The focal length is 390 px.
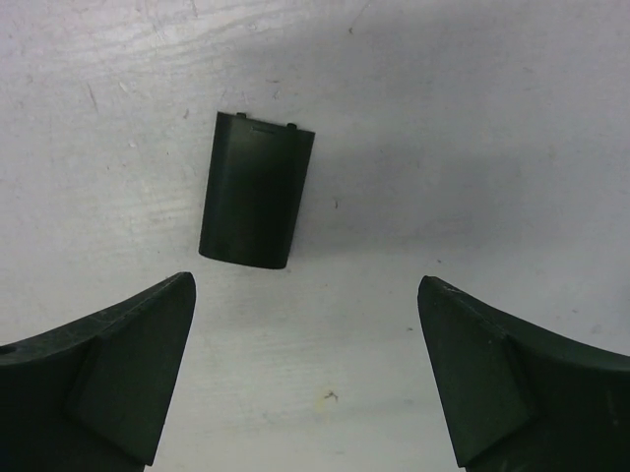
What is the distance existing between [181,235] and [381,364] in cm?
12.5

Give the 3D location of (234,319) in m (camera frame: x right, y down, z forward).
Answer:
(-0.039, 0.043, 0.195)

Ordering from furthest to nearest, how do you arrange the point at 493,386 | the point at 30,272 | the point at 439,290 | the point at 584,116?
the point at 30,272, the point at 584,116, the point at 439,290, the point at 493,386

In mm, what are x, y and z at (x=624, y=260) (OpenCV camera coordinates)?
(154, 13, 189)

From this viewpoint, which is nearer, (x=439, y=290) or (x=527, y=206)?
(x=439, y=290)

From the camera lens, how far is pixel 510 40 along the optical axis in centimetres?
14.6

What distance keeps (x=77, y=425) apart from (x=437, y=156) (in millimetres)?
151

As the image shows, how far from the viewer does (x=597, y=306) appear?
20.0 centimetres

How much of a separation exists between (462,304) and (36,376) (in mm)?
99

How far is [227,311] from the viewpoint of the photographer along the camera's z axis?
0.193 m

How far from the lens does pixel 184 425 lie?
22.6cm

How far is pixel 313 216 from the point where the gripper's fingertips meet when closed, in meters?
0.036

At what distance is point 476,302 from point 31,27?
0.586 ft

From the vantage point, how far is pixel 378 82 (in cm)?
15.1

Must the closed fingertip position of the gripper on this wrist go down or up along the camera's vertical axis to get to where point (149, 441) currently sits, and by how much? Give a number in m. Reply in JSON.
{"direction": "down", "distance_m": 0.039}

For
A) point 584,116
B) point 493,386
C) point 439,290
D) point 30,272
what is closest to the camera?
point 493,386

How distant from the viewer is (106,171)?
162 mm

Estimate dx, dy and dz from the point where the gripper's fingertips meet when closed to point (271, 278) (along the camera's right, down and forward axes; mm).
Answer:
(-17, 2, 37)

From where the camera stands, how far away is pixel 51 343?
7.9cm

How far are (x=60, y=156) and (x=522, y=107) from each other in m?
0.191

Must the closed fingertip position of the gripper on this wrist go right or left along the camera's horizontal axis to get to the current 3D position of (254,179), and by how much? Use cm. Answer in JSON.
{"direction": "left", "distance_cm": 2.1}

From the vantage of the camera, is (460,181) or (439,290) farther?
(460,181)

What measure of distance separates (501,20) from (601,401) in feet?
0.458

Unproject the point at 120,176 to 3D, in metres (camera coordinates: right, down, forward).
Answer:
(-0.081, -0.025, 0.163)

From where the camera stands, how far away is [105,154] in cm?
15.9

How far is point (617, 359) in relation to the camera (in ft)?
0.231

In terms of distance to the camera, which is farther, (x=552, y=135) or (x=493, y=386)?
(x=552, y=135)
